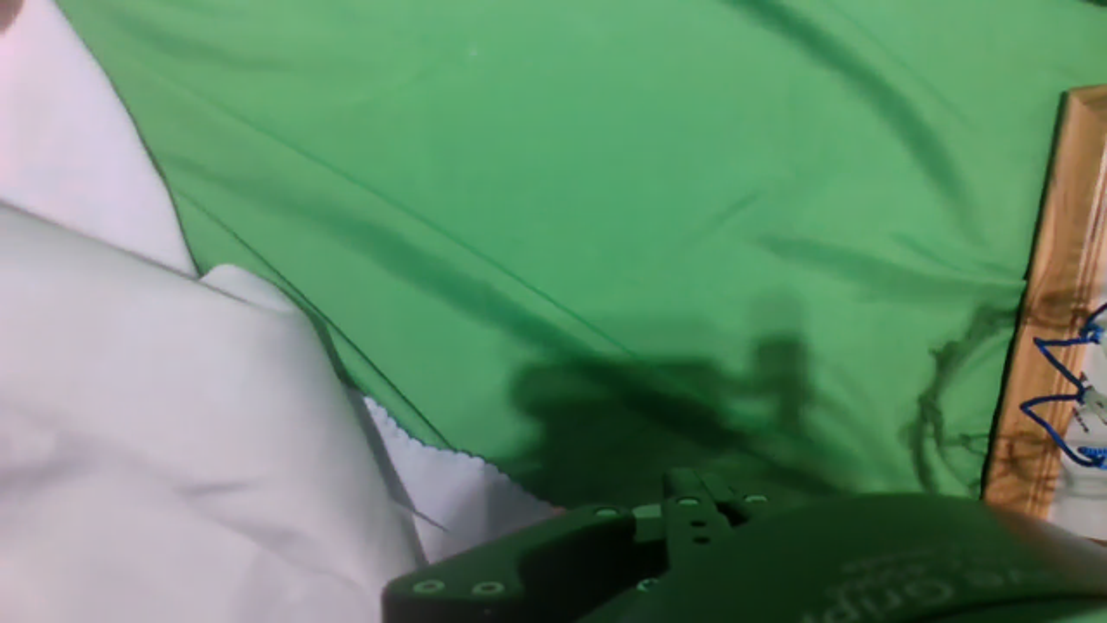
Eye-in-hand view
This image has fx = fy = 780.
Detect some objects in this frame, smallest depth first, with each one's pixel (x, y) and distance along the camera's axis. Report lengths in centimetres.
- white cloth: [175, 447]; 26.4 cm
- wooden frame: [1068, 276]; 37.0 cm

